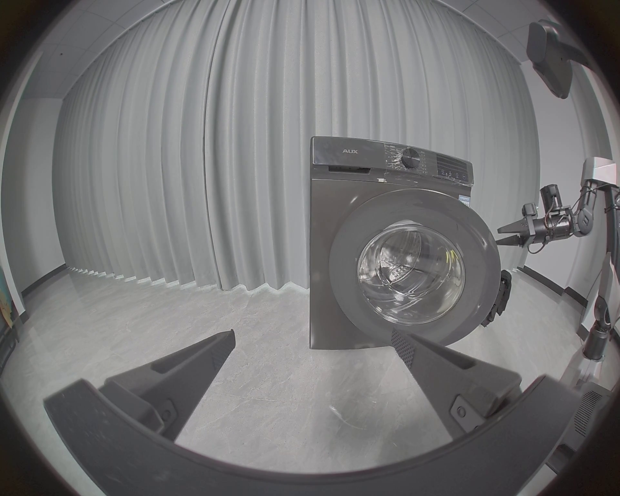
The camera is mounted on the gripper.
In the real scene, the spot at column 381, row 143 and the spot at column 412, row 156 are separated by 10.1 cm, point to point.
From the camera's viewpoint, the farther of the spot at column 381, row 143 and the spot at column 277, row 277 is the spot at column 277, row 277.
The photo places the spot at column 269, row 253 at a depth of 107.8 cm.
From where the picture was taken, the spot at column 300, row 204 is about 98.1 cm away.
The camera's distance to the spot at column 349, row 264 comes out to 52.0 cm.
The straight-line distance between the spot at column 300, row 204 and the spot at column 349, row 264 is 58.3 cm.
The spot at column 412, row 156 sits 41.2 cm from the camera.
